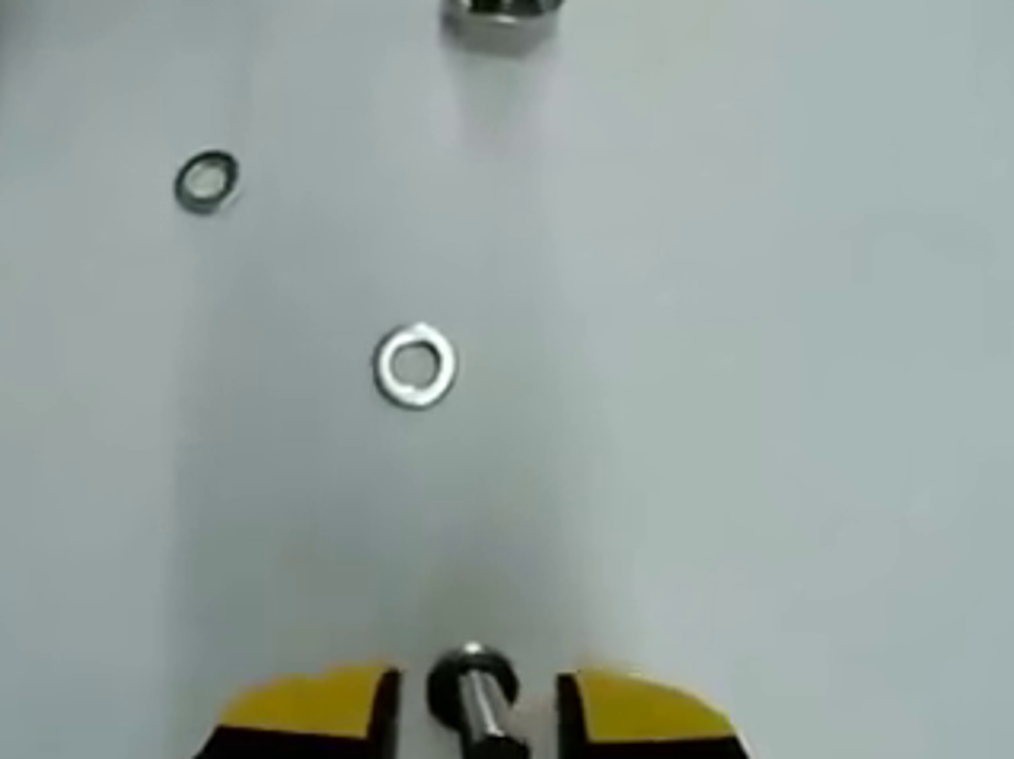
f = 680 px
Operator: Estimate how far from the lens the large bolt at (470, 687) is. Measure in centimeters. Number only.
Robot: 13.1
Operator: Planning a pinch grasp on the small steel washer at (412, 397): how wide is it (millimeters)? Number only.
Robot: 18
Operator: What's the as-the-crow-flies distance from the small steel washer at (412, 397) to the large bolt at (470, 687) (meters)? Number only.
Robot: 0.066
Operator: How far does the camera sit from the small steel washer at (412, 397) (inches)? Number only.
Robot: 6.0
